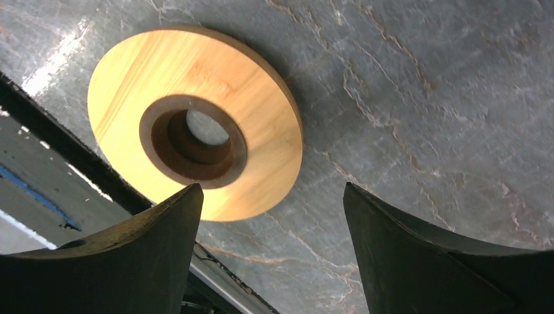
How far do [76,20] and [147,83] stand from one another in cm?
6.0

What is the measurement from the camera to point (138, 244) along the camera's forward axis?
0.08 meters

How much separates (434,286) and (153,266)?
8.1cm

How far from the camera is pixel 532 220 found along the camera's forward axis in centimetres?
18.3

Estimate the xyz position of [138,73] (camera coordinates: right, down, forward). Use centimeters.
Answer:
(-6.6, -4.1, 13.5)

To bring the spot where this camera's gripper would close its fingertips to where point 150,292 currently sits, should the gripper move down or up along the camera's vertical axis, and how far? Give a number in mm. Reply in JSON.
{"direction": "down", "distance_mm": 25}

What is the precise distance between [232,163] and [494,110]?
142mm

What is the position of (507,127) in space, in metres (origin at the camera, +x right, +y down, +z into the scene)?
(0.125, -0.016, 0.149)

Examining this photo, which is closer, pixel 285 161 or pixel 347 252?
pixel 285 161

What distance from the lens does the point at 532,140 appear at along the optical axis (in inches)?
5.97

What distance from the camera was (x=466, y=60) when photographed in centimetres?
13.4

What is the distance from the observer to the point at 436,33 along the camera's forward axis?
0.13 m

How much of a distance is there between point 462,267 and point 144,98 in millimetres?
145

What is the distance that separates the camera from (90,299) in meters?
0.06

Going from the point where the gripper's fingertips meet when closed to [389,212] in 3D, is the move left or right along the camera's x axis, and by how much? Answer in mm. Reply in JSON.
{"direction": "right", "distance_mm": 43}

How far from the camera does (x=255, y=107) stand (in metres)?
0.14

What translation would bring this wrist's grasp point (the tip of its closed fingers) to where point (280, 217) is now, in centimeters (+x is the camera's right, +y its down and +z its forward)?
(0.6, 2.8, 6.6)

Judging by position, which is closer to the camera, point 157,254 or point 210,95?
point 157,254

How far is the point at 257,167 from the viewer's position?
0.517 feet

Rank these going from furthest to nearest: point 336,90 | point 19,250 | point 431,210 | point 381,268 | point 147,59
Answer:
1. point 19,250
2. point 431,210
3. point 336,90
4. point 147,59
5. point 381,268

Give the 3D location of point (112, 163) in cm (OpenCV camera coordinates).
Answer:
(-10.1, 0.3, 17.2)

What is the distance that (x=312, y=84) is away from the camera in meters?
0.15

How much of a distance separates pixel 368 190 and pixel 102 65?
0.555ft

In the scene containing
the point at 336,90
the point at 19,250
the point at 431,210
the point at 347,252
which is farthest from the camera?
the point at 19,250

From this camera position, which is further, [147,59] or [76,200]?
[76,200]

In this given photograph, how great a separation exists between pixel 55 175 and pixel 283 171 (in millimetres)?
194

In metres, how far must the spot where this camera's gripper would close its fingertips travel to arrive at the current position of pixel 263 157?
0.02
